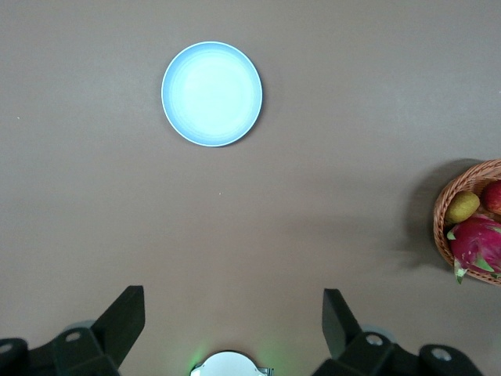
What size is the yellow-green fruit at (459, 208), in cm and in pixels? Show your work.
True size ~ 7.1 cm
Edge pixels: (447, 221), (474, 194)
Apparent size = sqrt((474 - 447)**2 + (221 - 194)**2) = 38 px
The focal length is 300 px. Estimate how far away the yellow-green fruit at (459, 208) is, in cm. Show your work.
Distance = focal length * true size / apparent size = 300 * 7.1 / 38 = 56.1 cm
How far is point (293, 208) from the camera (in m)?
0.660
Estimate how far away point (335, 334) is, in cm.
12.6
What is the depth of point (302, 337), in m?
0.721
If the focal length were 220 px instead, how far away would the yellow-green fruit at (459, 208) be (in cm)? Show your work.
Distance = focal length * true size / apparent size = 220 * 7.1 / 38 = 41.1 cm
